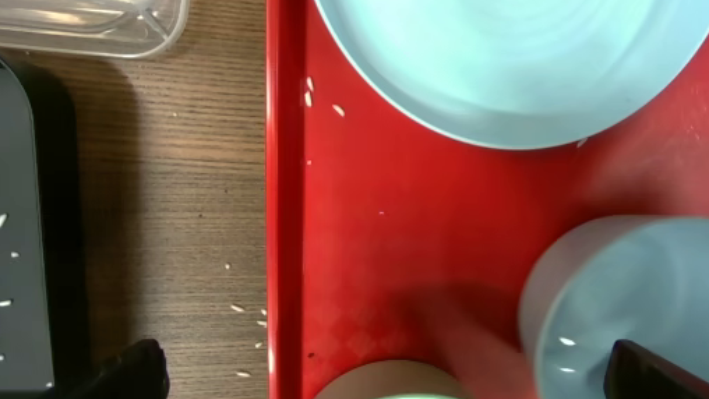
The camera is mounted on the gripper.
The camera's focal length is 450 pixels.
From the camera's point of view, is pixel (83, 396) or pixel (438, 187) farther away?
Pixel (438, 187)
From the camera's point of view, is pixel (17, 230) or pixel (43, 124) farther away?
Pixel (17, 230)
i need the depth for pixel (405, 394)
Approximately 18.8 centimeters
In this photo, does pixel (514, 113) lie less than 9 centimeters from the point the shot was taken from? Reply YES or NO.
NO
